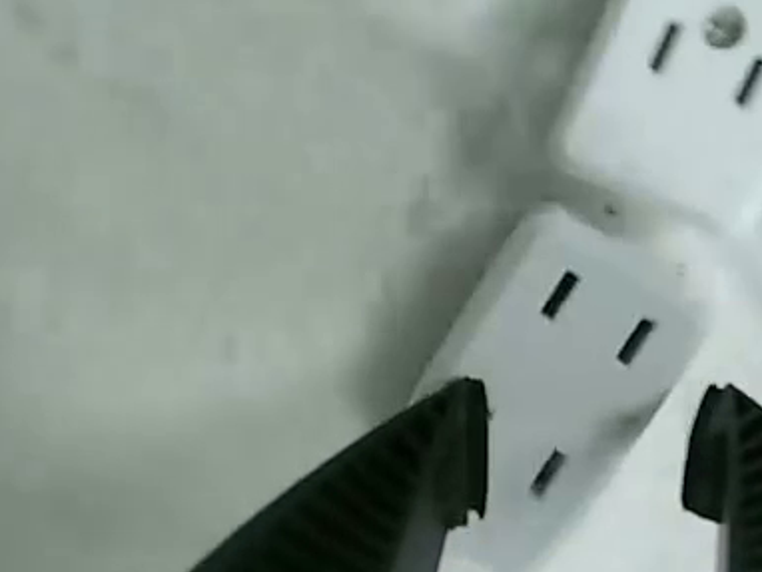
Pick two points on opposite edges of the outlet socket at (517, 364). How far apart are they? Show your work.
True span ≈ 3.2 cm
Edge pixels: (456, 324), (632, 441)
Span in pixels = √((632 - 456)² + (441 - 324)²) = 211 px
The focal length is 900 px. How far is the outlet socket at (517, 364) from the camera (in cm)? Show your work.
Depth = focal length × true span / span in pixels = 900 × 3.2 / 211 = 13.6 cm
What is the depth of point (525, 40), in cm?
14.0
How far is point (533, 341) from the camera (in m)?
0.137
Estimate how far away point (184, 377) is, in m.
0.151
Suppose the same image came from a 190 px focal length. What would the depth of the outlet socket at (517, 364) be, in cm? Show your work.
Depth = focal length × true span / span in pixels = 190 × 3.2 / 211 = 2.9 cm
